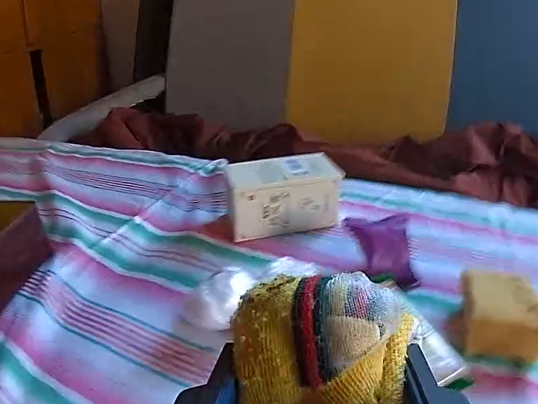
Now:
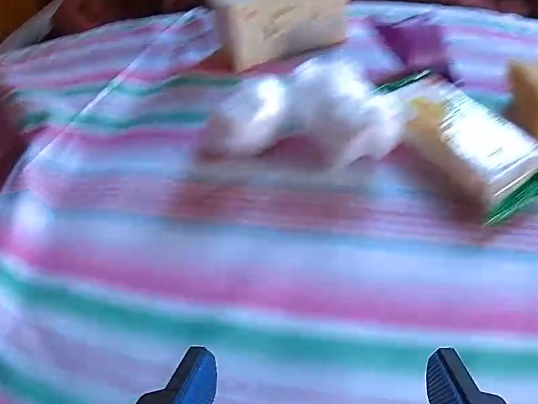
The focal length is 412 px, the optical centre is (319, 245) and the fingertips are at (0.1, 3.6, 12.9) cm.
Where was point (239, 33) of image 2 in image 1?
[238, 212]
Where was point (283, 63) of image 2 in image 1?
[274, 243]
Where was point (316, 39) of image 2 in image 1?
[307, 223]
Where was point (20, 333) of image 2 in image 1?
out of view
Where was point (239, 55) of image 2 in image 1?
[237, 229]
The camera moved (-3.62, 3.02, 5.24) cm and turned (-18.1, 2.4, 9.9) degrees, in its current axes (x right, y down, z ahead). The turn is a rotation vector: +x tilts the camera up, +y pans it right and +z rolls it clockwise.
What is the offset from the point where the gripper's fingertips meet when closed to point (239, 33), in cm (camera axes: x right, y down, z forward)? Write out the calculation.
Match in image 1: (238, 212)
Lens distortion: too large to triangulate
Estimated depth ≈ 25.3 cm
Right of the camera ≈ -5.5 cm
Down from the camera ≈ -14.6 cm
From the fingertips = (right, down, depth) - fingertips = (-5.5, -14.6, 25.3) - (0.1, 3.6, 12.9) = (-5.6, -18.2, 12.4) cm
Between the fingers? no
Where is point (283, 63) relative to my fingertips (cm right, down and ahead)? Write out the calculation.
Match in image 1: (274, 243)
Lens distortion: too large to triangulate
Estimated depth ≈ 28.0 cm
Right of the camera ≈ -2.6 cm
Down from the camera ≈ -13.4 cm
From the fingertips = (right, down, depth) - fingertips = (-2.6, -13.4, 28.0) - (0.1, 3.6, 12.9) = (-2.7, -17.0, 15.1) cm
Between the fingers? no
